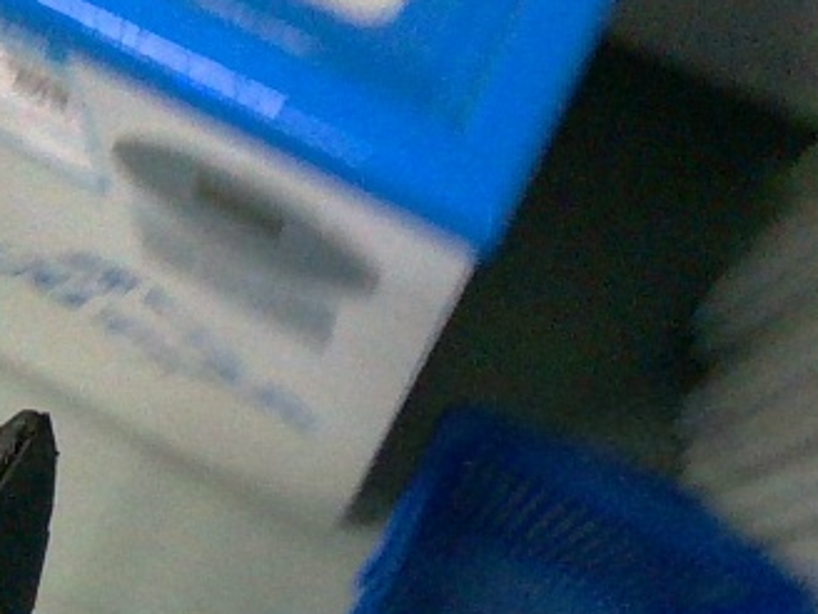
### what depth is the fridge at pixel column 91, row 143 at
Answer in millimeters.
285

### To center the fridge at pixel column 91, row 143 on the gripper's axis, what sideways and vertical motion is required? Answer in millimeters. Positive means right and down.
-89, 52

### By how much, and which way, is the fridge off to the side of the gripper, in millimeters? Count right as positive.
-89

